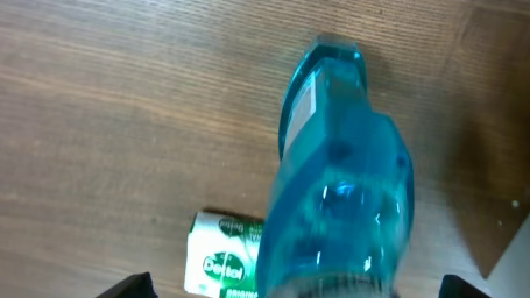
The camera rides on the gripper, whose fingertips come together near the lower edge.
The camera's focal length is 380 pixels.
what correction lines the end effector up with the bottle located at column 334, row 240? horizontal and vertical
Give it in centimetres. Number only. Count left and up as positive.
-0.9, 1.9
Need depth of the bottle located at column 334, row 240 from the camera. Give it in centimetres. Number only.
8.5
